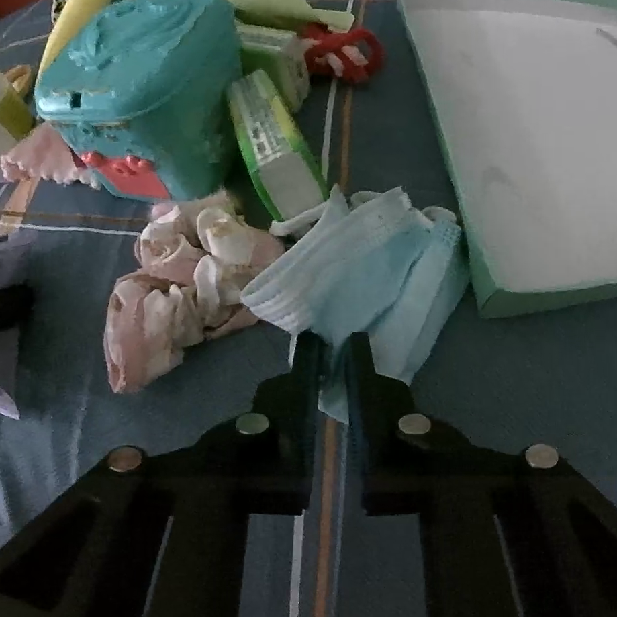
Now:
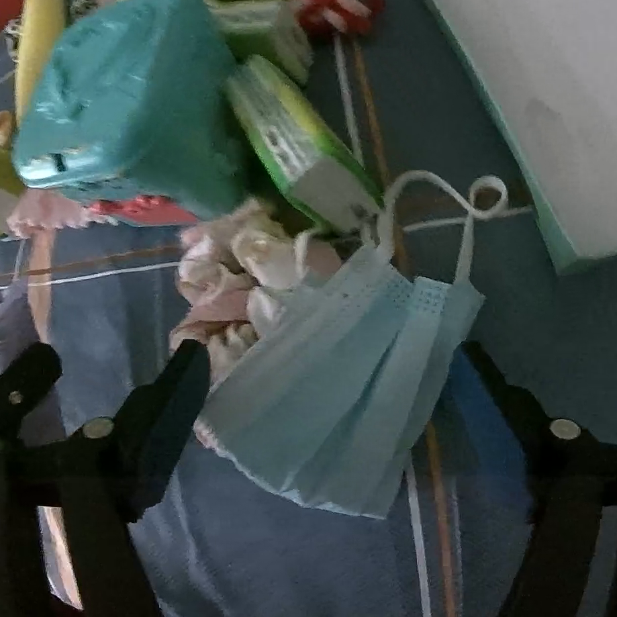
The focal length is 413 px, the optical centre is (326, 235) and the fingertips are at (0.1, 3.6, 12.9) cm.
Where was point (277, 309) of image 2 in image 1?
[221, 276]
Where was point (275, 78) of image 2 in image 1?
[271, 91]
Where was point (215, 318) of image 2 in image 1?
[162, 276]
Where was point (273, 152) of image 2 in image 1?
[253, 142]
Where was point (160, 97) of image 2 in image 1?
[175, 73]
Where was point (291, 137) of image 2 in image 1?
[271, 133]
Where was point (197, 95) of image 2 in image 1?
[204, 84]
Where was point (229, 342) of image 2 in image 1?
[170, 296]
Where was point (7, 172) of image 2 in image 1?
[15, 114]
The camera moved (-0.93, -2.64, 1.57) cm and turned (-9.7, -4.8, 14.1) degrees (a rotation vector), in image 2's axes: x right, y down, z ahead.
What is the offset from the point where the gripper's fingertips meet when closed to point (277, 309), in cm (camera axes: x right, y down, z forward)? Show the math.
Same point in image 1: (221, 276)
Lens distortion: small
Without the rotation = (221, 276) rotated by (9.7, 4.8, -14.1) degrees = (262, 226)
Shift in y = 226 - 309 = -83 px
Pixels from centre = 226 - 235 = -9 px
Depth = (focal length * move down - pixels from centre * move ahead) / shift = (413 * (-2.64) - (-9) * 1.57) / (-83) = (-1090.32 - (-14.13)) / (-83) = -1076.19 / (-83) = 13.0 cm
Right of the camera = (x - centre x) * depth / focal length = (277 - 326) * 13.0 / 413 = -1.5 cm
Down from the camera = (y - centre y) * depth / focal length = (309 - 235) * 13.0 / 413 = 2.3 cm
From the fingertips = (right, down, depth) - fingertips = (-1.5, 2.3, 13.0) - (0.1, 3.6, 12.9) = (-1.6, -1.3, 0.1) cm
Would the fingertips close on that exact spot? maybe
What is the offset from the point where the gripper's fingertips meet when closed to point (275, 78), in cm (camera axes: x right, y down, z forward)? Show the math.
Same point in image 1: (271, 91)
Lens distortion: small
Without the rotation = (271, 91) rotated by (9.7, 4.8, -14.1) degrees = (259, 25)
Shift in y = 25 - 78 = -53 px
Pixels from centre = 25 - 235 = -210 px
Depth = (focal length * move down - pixels from centre * move ahead) / shift = (413 * (-2.64) - (-210) * 1.57) / (-53) = (-1090.32 - (-329.7)) / (-53) = -760.62 / (-53) = 14.4 cm
Right of the camera: about -1.9 cm
Down from the camera: about -5.8 cm
From the fingertips = (right, down, depth) - fingertips = (-1.9, -5.8, 14.4) - (0.1, 3.6, 12.9) = (-2.0, -9.4, 1.5) cm
Would the fingertips close on that exact spot? no
